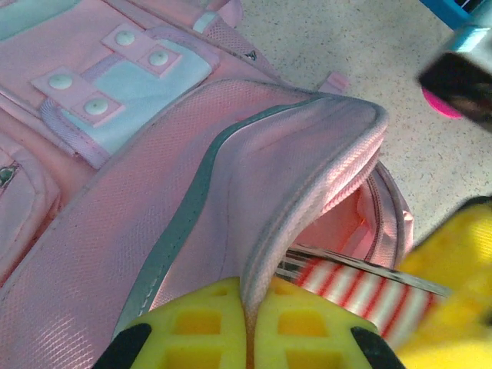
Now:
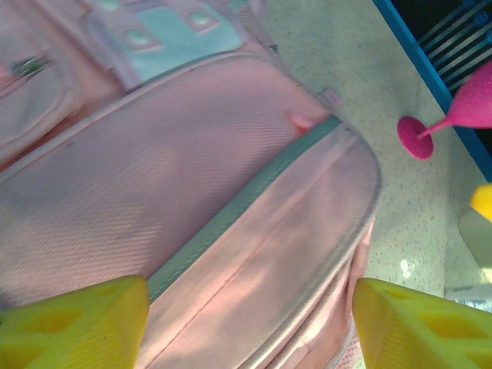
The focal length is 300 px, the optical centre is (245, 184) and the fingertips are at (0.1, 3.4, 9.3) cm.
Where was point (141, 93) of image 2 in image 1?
[105, 171]
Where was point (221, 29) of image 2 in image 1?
[185, 61]
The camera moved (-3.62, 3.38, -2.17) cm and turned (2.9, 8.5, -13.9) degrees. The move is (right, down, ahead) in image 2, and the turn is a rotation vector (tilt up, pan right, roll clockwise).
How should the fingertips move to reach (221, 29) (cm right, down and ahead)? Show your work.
In image 1: (185, 61)
Lens distortion: small
Corrected for the turn = (185, 61) rotated by (-2.9, -8.5, 13.9) degrees = (170, 58)
Shift in x = 170 − 221 = -51 px
Pixels from centre = 170 − 245 = -75 px
Depth = (focal length × move right − pixels from centre × move ahead) ÷ shift = (300 × (-3.62) − (-75) × (-2.17)) ÷ (-51) = (-1086 − 162.75) ÷ (-51) = -1248.75 ÷ (-51) = 24.5 cm
Right of the camera = (x − centre x) × depth ÷ focal length = (221 − 245) × 24.5 ÷ 300 = -2.0 cm
Down from the camera = (y − centre y) × depth ÷ focal length = (29 − 184) × 24.5 ÷ 300 = -12.7 cm
Offset = (right, down, depth) − fingertips = (-2.0, -12.7, 24.5) − (0.1, 3.4, 9.3) = (-2.1, -16.1, 15.2) cm
Would the fingertips close on that exact spot? no
